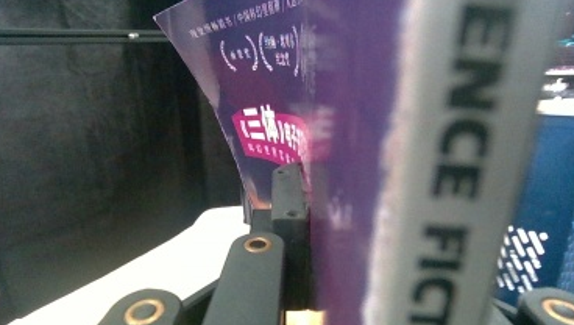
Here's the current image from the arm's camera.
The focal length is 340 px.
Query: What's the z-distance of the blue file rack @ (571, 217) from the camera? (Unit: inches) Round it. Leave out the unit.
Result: 14
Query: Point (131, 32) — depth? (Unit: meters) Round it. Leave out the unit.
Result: 1.22
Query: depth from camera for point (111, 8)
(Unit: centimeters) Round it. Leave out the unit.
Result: 121
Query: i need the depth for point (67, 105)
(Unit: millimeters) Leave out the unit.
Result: 1122
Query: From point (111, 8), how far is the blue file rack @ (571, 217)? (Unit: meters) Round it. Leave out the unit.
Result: 1.40
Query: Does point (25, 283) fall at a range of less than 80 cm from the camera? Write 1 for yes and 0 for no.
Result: 0
